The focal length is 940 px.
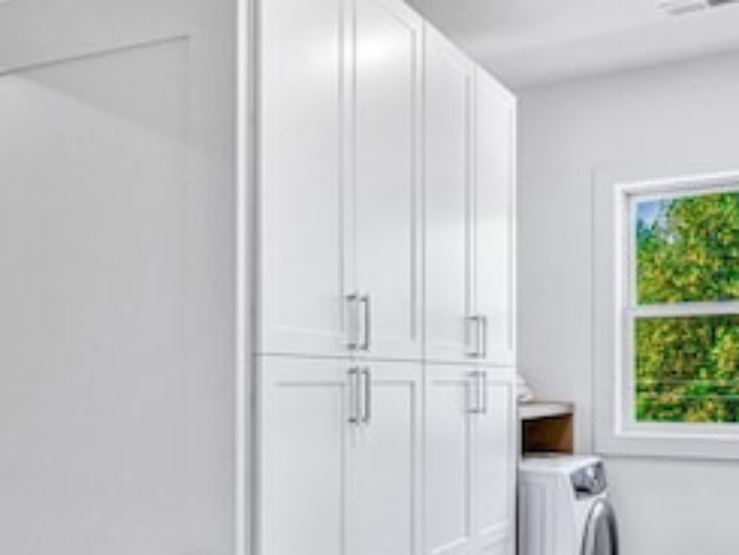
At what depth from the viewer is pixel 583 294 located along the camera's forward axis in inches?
173

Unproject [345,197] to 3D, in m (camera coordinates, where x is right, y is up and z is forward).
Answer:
(-0.07, 0.19, 2.37)

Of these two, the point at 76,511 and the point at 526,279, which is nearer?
the point at 76,511

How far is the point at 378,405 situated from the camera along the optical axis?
2.50 meters

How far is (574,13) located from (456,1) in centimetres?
46

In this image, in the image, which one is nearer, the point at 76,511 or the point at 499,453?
the point at 76,511

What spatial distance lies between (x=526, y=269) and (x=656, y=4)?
126cm

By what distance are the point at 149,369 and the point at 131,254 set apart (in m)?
0.23

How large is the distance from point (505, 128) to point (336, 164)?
1484 millimetres

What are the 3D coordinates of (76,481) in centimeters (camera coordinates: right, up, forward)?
(-59, -41, 180)

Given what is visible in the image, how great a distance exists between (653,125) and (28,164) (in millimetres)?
3114

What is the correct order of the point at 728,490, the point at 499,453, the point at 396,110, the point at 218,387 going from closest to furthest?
the point at 218,387 < the point at 396,110 < the point at 499,453 < the point at 728,490

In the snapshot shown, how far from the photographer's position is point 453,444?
3017mm

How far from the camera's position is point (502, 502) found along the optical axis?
11.3 ft

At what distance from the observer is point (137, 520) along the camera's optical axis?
174cm

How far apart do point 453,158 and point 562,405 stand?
4.99ft

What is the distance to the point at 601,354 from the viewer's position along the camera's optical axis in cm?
432

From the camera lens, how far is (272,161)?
2.04m

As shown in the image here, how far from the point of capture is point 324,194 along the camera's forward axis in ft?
7.43

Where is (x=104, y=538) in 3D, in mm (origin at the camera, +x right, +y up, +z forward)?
(-526, -516, 1762)

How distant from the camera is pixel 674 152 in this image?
14.1 feet

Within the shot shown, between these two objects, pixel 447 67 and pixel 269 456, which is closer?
pixel 269 456

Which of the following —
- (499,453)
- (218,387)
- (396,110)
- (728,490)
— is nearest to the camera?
(218,387)
